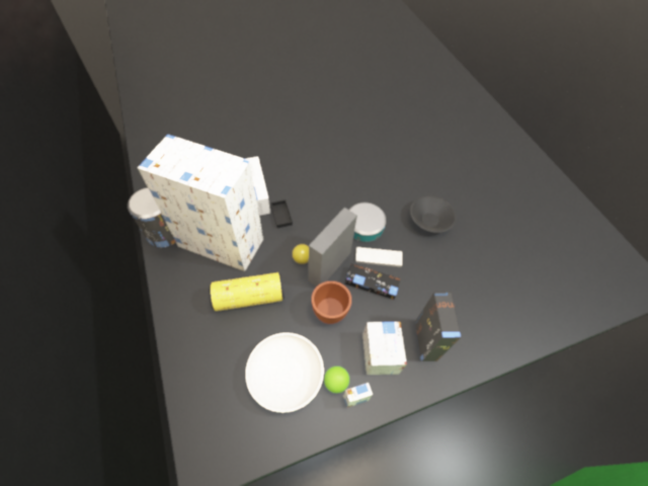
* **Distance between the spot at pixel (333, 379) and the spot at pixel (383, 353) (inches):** 3.6 inches
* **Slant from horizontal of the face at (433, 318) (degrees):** 89 deg
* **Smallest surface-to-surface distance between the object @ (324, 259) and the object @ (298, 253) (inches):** 0.9 inches
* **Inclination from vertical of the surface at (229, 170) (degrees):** 90 deg
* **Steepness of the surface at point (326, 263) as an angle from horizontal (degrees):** 90 deg
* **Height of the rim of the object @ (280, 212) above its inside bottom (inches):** 0.4 inches
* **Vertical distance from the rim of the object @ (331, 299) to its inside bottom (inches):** 2.0 inches
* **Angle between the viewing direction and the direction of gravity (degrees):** 33 deg
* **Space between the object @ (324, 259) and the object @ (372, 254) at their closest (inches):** 0.5 inches
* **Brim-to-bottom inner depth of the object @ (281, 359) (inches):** 1.2 inches
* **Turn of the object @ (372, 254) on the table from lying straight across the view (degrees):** 5 deg
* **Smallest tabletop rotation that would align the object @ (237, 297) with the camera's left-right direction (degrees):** 11 deg
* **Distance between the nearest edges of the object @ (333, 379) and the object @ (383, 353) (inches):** 1.4 inches
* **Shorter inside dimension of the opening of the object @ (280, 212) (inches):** 1.3 inches
